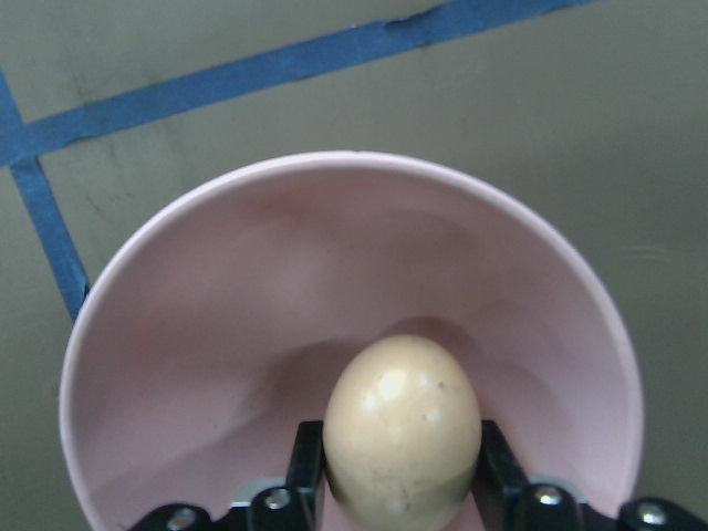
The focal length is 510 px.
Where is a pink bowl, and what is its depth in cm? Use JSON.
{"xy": [219, 329], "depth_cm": 16.0}
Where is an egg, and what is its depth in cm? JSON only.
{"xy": [402, 436], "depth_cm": 12.6}
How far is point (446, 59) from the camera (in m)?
0.151
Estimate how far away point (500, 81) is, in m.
0.152
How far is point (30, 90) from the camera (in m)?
0.158
